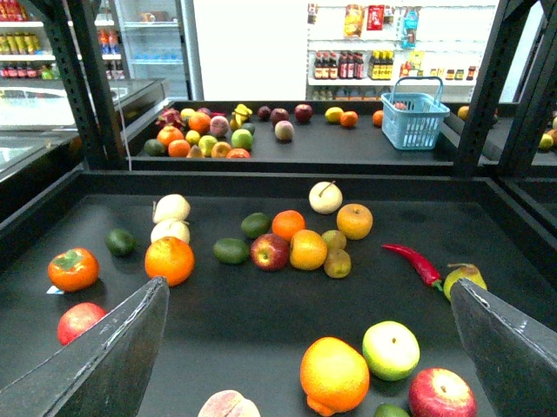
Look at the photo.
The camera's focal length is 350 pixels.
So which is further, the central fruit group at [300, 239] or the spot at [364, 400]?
central fruit group at [300, 239]
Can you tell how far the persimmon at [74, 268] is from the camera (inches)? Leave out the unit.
26.0
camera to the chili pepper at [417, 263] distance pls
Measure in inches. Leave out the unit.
28.9
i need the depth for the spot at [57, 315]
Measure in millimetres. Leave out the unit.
642
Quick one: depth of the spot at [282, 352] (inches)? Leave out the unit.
22.5
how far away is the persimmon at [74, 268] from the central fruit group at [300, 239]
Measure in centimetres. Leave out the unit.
44.7
